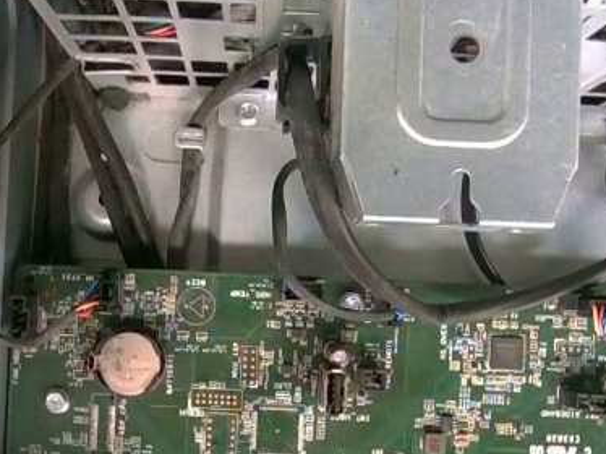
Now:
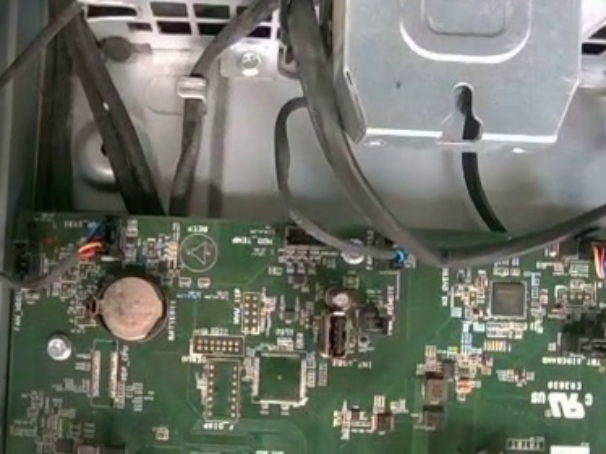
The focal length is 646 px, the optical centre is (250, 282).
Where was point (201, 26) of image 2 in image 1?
[199, 79]
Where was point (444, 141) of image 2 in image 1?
[442, 225]
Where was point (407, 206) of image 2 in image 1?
[406, 257]
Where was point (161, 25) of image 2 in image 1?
[158, 77]
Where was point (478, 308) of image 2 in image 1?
[477, 362]
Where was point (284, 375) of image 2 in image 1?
[282, 428]
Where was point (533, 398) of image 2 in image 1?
[532, 451]
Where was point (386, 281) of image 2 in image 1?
[384, 334]
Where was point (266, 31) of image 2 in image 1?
[264, 83]
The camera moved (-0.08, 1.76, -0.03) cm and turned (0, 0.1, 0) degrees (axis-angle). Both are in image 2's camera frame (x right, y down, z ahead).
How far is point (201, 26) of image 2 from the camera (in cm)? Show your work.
Match in image 1: (199, 79)
Lens distortion: small
Corrected for the turn = (199, 79) rotated by (0, -0.1, 0) degrees = (198, 79)
Parallax in y = 79 - 26 = 53 px
Pixels from centre = 79 - 282 = -203 px
Depth = (focal length · move down - pixels from centre · move ahead) / parallax = (646 · 1.76 - (-203) · (-0.03)) / 53 = (1136.96 - 6.09) / 53 = 1130.87 / 53 = 21.3 cm
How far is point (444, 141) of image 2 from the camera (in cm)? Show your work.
Match in image 1: (442, 225)
Lens distortion: small
Corrected for the turn = (442, 225) rotated by (0, -0.1, 0) degrees = (441, 225)
Parallax in y = 225 - 141 = 84 px
Pixels from centre = 225 - 282 = -57 px
Depth = (focal length · move down - pixels from centre · move ahead) / parallax = (646 · 1.76 - (-57) · (-0.03)) / 84 = (1136.96 - 1.71) / 84 = 1135.25 / 84 = 13.5 cm
